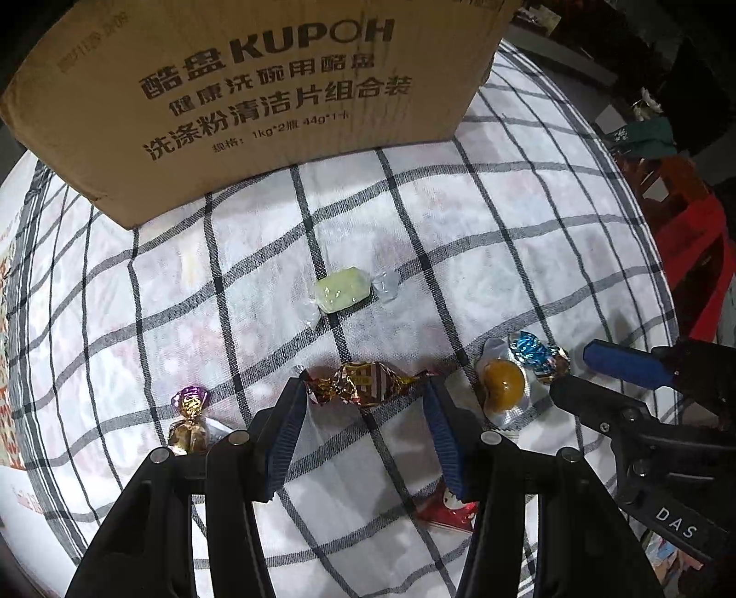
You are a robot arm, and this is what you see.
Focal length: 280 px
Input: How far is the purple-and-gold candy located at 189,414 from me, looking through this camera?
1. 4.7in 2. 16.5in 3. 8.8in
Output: 1. 4.7in
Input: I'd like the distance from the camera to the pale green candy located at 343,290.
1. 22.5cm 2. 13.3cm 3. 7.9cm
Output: 2. 13.3cm
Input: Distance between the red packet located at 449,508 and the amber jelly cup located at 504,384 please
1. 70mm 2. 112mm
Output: 1. 70mm
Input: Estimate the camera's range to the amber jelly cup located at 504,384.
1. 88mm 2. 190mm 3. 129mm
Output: 3. 129mm
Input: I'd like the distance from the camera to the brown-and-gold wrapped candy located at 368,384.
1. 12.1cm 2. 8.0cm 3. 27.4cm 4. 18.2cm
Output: 1. 12.1cm
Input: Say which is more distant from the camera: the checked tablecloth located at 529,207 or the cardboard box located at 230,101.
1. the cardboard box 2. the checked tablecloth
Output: 2. the checked tablecloth
